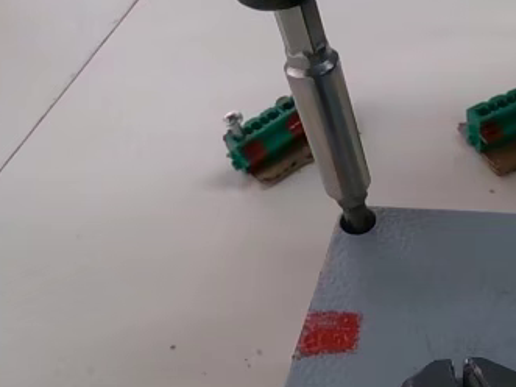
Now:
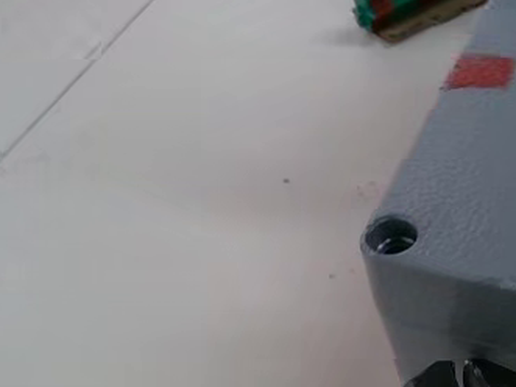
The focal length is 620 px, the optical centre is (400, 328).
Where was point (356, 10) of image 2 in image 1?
[230, 155]
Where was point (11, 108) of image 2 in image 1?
out of view
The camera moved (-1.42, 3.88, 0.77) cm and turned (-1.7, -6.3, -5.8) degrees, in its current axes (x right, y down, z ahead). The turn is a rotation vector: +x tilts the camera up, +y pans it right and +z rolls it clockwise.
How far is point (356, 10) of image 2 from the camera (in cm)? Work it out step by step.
In image 1: (230, 155)
Lens distortion: small
Without the rotation = (230, 155) rotated by (1.7, 6.3, 5.8) degrees = (319, 126)
Parallax in y = 126 - 10 = 116 px
Pixels from centre = 126 - 328 = -202 px
Depth = (focal length * move down - pixels from centre * move ahead) / parallax = (620 * 3.88 - (-202) * 0.77) / 116 = (2405.6 - (-155.54)) / 116 = 2561.14 / 116 = 22.1 cm
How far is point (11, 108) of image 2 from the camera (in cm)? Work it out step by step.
In image 1: out of view, so can't triangulate
Estimated depth ≈ 23.0 cm
